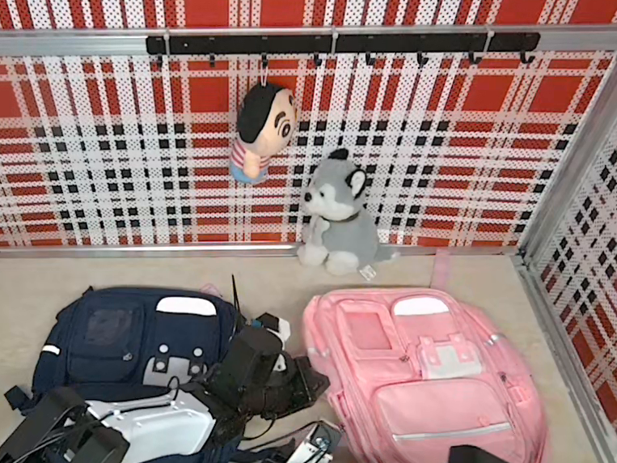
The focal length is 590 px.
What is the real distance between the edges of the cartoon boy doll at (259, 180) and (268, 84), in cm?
15.1
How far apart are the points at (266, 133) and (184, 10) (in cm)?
21.9
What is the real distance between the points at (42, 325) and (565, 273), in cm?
102.2
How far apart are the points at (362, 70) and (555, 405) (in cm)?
64.6
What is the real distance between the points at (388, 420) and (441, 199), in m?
0.545
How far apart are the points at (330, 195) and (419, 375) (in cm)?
36.1
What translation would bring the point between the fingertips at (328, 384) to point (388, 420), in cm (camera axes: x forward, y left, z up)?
-1.7, -8.7, -5.2
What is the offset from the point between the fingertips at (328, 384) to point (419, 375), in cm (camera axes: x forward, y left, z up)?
6.5, -15.9, 0.5
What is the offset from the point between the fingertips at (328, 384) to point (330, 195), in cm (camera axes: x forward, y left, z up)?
18.3, -3.4, 32.2
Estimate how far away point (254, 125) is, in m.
0.922
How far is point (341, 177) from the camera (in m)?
1.071
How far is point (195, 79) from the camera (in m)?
0.990
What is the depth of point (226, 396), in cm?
74.7
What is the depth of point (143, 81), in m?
0.992
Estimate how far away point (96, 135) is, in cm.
107.7
